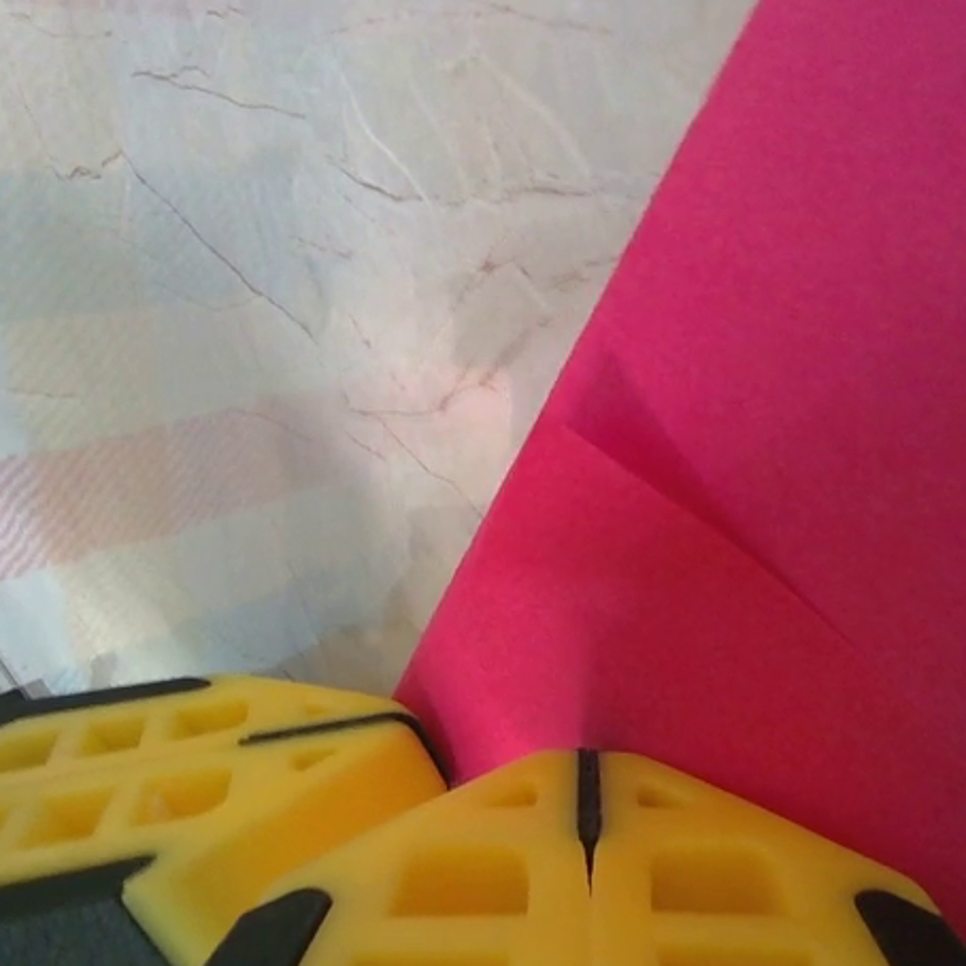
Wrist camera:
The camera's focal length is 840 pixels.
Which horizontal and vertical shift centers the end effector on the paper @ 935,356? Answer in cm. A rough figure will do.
2 cm to the right; 6 cm up.
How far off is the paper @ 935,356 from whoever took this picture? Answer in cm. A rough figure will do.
6 cm.
